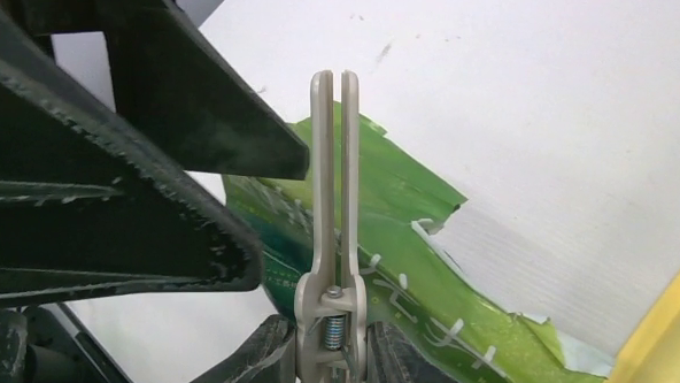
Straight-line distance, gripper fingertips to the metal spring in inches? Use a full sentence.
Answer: Measured at the fingertips, my distance to the metal spring is 0.3 in.
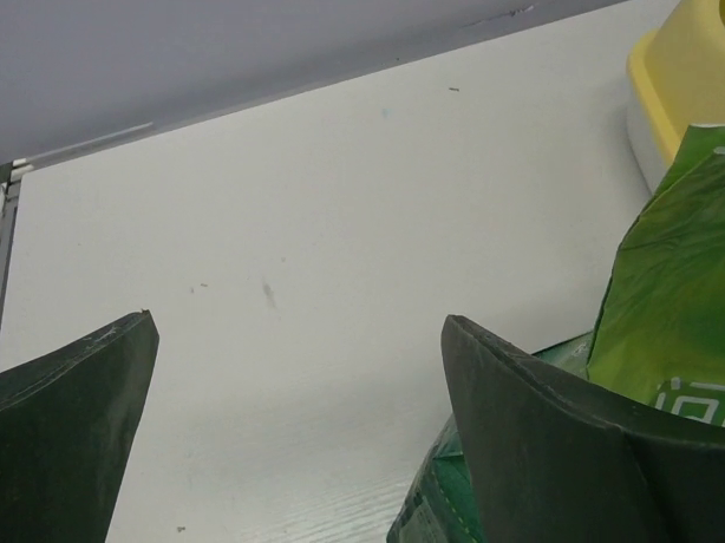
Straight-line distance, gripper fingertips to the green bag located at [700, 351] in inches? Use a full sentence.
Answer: Measured at the fingertips, my distance to the green bag located at [700, 351] is 6.0 in.
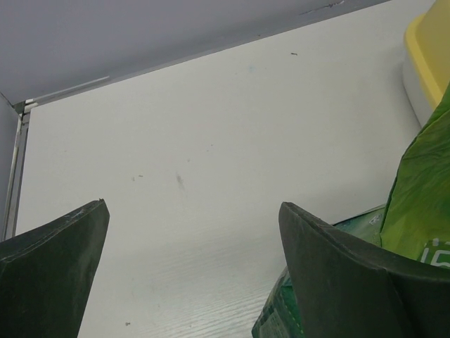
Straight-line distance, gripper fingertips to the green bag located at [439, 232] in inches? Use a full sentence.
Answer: Measured at the fingertips, my distance to the green bag located at [439, 232] is 6.0 in.
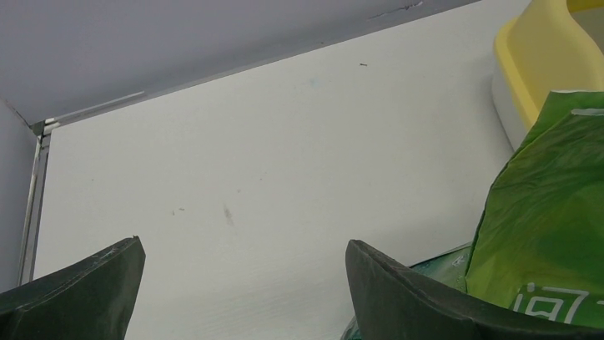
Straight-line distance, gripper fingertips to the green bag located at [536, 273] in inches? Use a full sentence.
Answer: Measured at the fingertips, my distance to the green bag located at [536, 273] is 6.0 in.
